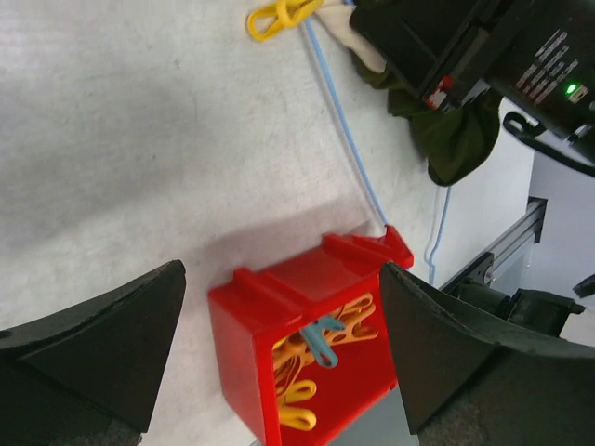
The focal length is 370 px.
From this vantage point, how far off is the spot at (99, 311)?
[a] 4.2 cm [b] 9.2 cm
Answer: b
Please estimate how far the spot at (242, 107) lies from the spot at (390, 172).
[a] 36.3 cm [b] 8.3 cm [c] 17.4 cm
Answer: c
Q: distance between the spot at (310, 178) and the spot at (99, 311)?
[a] 21.4 cm [b] 37.0 cm
Answer: a
Estimate, in the real 3D scene, the distance from the spot at (414, 378) to the spot at (530, 351).
[a] 5.3 cm [b] 8.8 cm [c] 3.2 cm
Answer: a
From the viewpoint of this shot, is the spot at (414, 378) under 20 cm away?
[a] No [b] Yes
Answer: b
